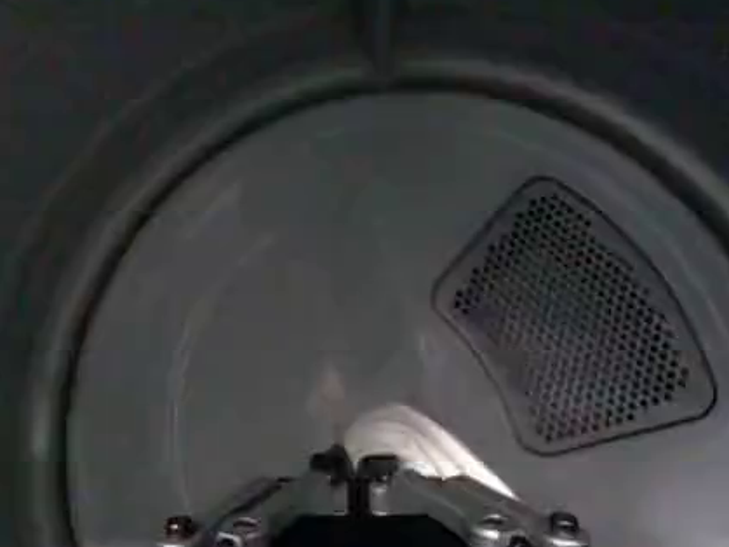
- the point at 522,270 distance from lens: 21.2 inches
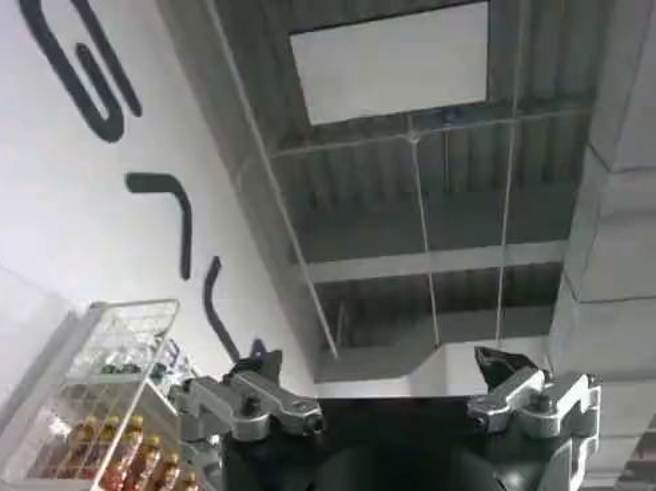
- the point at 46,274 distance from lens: 52.6 inches
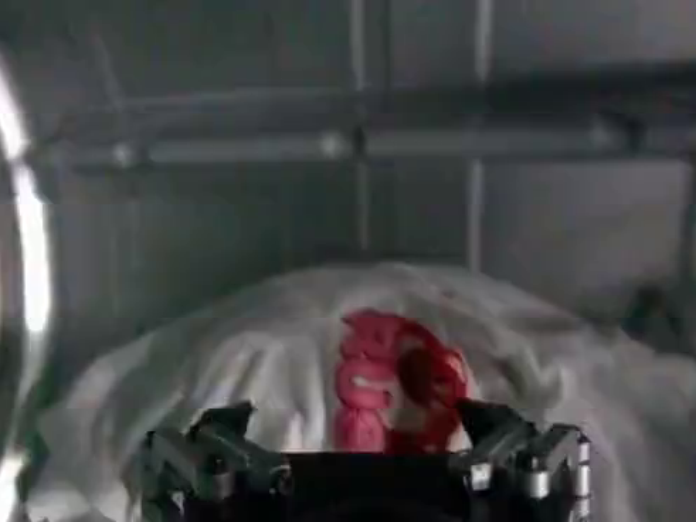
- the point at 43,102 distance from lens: 13.6 inches
